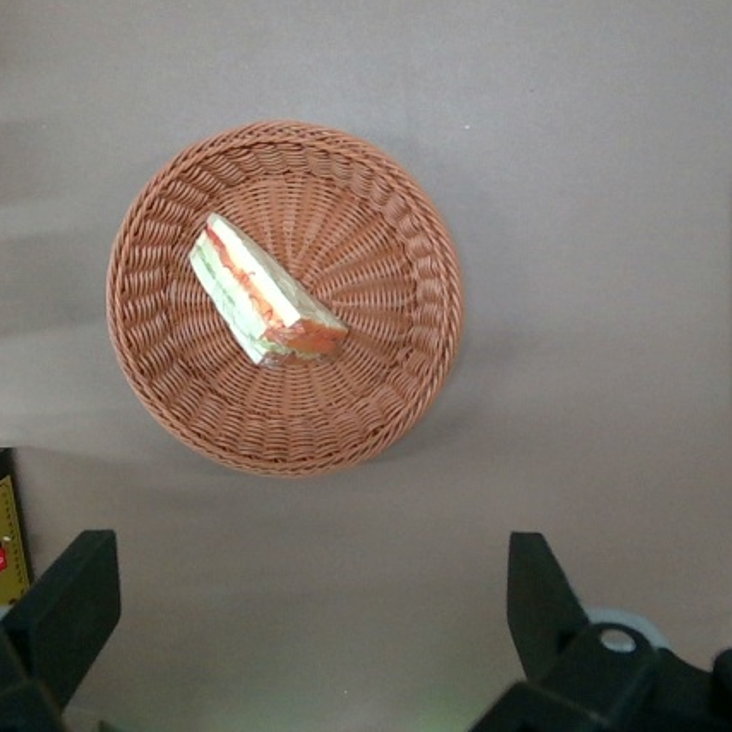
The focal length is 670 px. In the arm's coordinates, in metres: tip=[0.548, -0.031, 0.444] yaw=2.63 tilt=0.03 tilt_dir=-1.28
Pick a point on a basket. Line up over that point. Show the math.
Basket: pixel (390, 235)
Where the gripper would land: (361, 317)
Gap right in the image ~ 0.025 m
Gap up in the image ~ 0.072 m
Image right, in the arm's axes = (cos(yaw), sin(yaw)) = (cos(2.63), sin(2.63)) = (-0.872, 0.490)
Image up, in the arm's axes = (-sin(yaw), cos(yaw)) = (-0.490, -0.872)
Move = gap right * image right + gap up * image up = 0.025 * (-0.872, 0.490) + 0.072 * (-0.490, -0.872) = (-0.057, -0.051) m
Goal = tip + move = (0.548, -0.031) + (-0.057, -0.051) = (0.491, -0.082) m
Distance to move = sqrt((-0.057)**2 + (-0.051)**2) = 0.076 m
Lined up before the move (within 0.02 m)? 0.076 >= 0.02, so no
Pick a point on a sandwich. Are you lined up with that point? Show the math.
Sandwich: pixel (264, 295)
Where the gripper would land: (361, 317)
Gap right in the image ~ -0.068 m
Gap up in the image ~ 0.029 m
Image right, in the arm's axes = (cos(yaw), sin(yaw)) = (cos(2.63), sin(2.63)) = (-0.872, 0.490)
Image up, in the arm's axes = (-sin(yaw), cos(yaw)) = (-0.490, -0.872)
Move = gap right * image right + gap up * image up = -0.068 * (-0.872, 0.490) + 0.029 * (-0.490, -0.872) = (0.045, -0.059) m
Goal = tip + move = (0.548, -0.031) + (0.045, -0.059) = (0.593, -0.090) m
Distance to move = sqrt(0.045**2 + (-0.059)**2) = 0.074 m
Lined up (within 0.02 m)? 0.074 >= 0.02, so no
